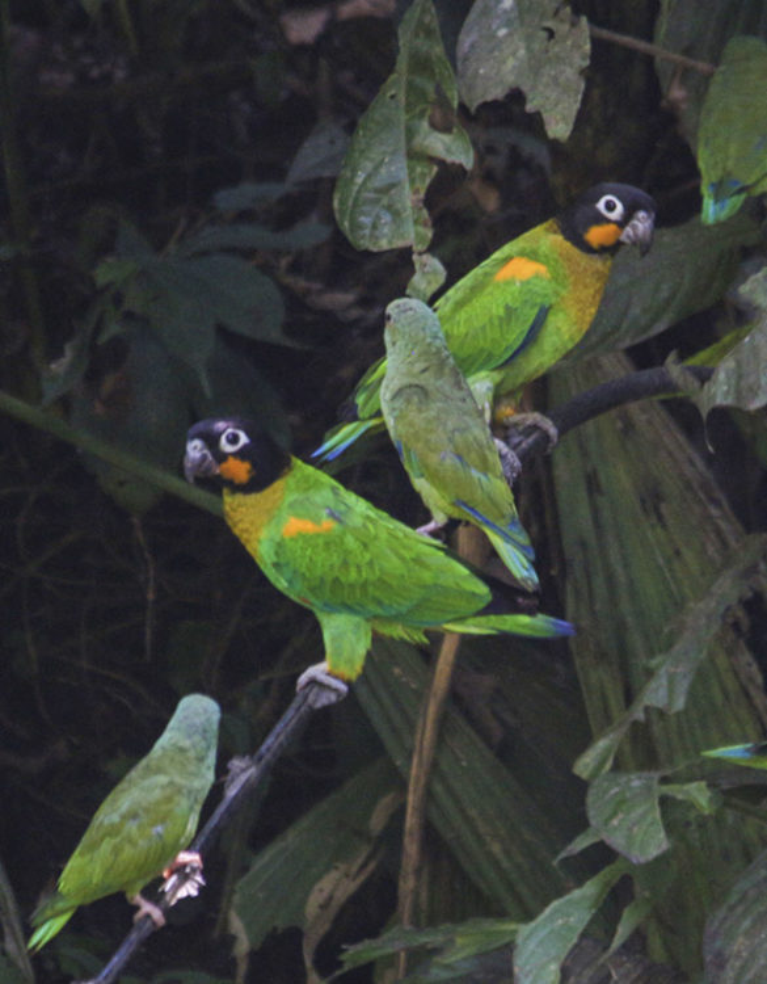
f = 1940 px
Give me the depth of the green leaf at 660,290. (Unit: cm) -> 111.2 cm
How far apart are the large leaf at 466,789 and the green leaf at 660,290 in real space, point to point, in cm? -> 31.9 cm
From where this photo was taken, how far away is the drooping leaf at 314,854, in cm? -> 121.5 cm
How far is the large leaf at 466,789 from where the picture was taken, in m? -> 1.170 m
